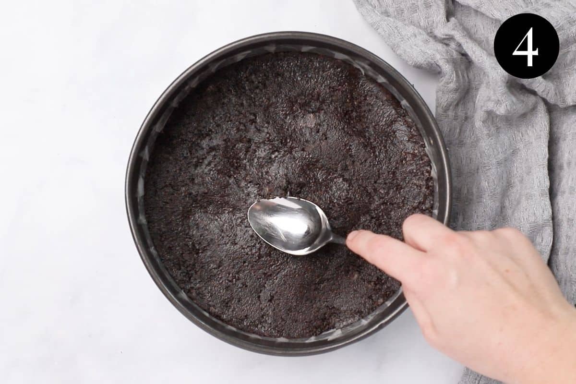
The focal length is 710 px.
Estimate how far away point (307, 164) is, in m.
0.534
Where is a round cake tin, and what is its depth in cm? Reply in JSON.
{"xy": [189, 84], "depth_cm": 52.6}
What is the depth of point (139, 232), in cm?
52.4
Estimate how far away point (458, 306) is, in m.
0.404
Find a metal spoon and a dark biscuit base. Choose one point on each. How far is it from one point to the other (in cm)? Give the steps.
Metal spoon: at (292, 224), depth ≈ 51.9 cm
Dark biscuit base: at (282, 159), depth ≈ 53.5 cm
Difference across the image ≈ 4.9 cm
Depth difference = 53.5 − 51.9 = 1.6 cm
Straight-line distance = √(difference across the image² + depth difference²) = √(4.9² + 1.6²) = 5.2 cm
